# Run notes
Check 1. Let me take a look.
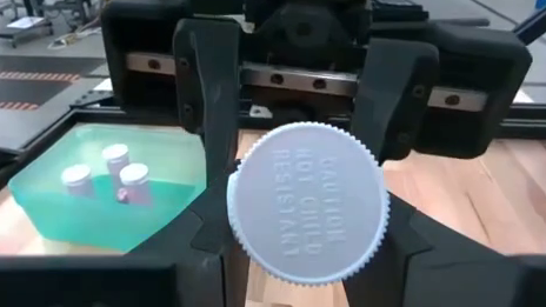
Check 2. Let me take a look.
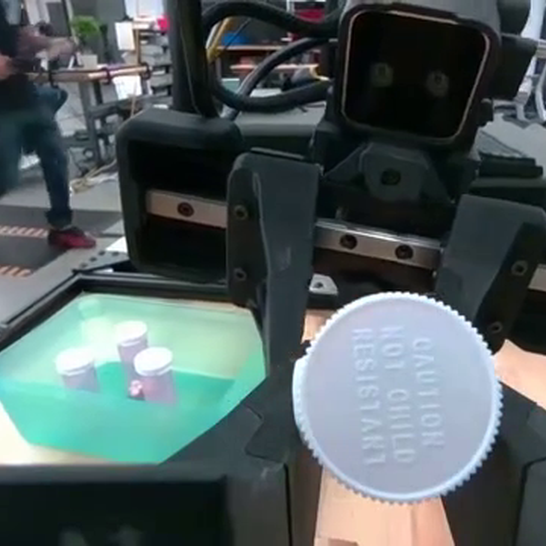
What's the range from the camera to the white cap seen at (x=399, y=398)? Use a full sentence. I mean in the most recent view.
From the lens, the white cap seen at (x=399, y=398) is about 6.1 centimeters away.
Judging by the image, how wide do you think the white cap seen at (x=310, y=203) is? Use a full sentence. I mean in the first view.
The breadth of the white cap seen at (x=310, y=203) is about 2.6 centimeters.
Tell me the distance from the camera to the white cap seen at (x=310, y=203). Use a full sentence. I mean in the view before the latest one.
The distance from the camera to the white cap seen at (x=310, y=203) is 6.3 centimeters.
